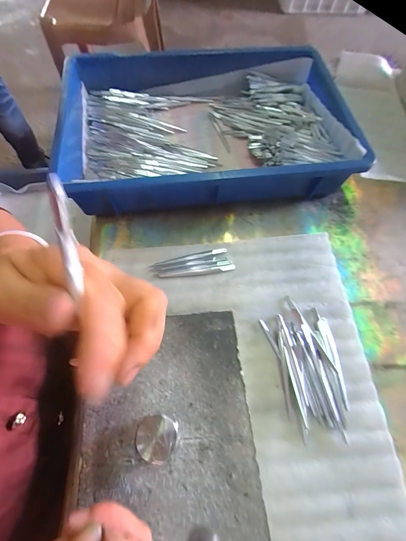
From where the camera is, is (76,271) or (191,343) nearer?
(76,271)

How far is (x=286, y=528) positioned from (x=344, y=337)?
0.202 meters

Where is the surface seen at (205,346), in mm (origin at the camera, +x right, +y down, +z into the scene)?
(2, 77, 252)

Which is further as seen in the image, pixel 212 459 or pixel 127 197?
pixel 127 197

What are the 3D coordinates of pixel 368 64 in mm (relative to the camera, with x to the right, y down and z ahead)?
(334, -417, 506)

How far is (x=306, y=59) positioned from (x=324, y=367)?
50.5 centimetres

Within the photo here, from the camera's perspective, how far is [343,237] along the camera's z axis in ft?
1.229

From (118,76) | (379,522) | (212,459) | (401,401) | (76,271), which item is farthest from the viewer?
(118,76)

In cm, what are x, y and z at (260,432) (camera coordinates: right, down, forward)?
(6.2, 17.3, 26.9)

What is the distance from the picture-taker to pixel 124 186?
32.1cm

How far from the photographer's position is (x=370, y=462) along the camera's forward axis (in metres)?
0.259

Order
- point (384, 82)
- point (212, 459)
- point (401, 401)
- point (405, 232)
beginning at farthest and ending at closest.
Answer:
1. point (384, 82)
2. point (405, 232)
3. point (401, 401)
4. point (212, 459)

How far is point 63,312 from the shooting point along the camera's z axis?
0.109 m

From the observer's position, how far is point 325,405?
0.277m

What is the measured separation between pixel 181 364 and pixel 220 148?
363mm

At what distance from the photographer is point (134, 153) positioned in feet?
1.328

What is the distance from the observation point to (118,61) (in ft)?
1.401

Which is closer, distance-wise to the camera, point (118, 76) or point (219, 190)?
point (219, 190)

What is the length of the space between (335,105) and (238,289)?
1.157 feet

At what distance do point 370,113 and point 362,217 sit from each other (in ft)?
0.843

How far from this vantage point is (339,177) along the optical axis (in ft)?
1.166

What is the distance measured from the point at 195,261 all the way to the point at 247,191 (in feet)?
0.417

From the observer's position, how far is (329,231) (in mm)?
380
